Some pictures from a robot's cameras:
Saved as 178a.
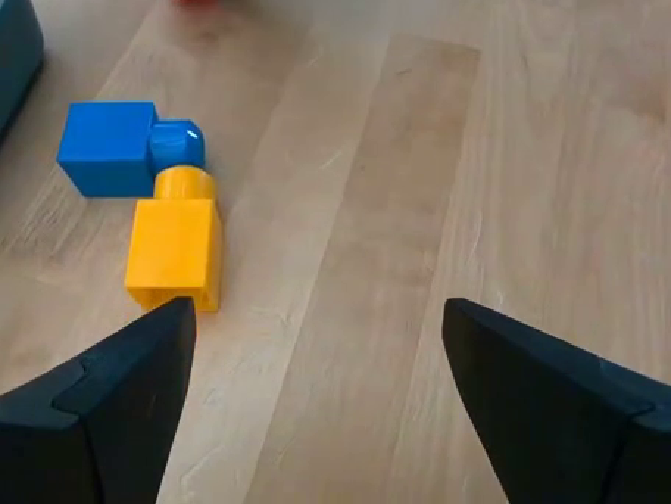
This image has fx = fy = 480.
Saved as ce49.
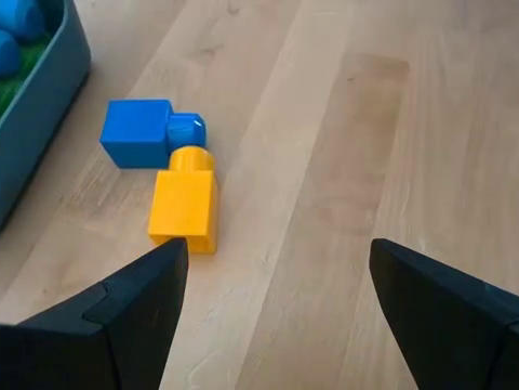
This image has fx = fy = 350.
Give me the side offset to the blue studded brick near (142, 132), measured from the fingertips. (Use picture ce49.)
Left by 7.2 cm.
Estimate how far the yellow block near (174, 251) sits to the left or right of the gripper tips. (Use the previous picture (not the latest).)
Left by 4.9 cm.
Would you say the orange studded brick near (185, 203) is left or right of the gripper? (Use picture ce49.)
Left.
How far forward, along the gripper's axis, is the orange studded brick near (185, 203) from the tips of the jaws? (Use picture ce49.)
7.7 cm.
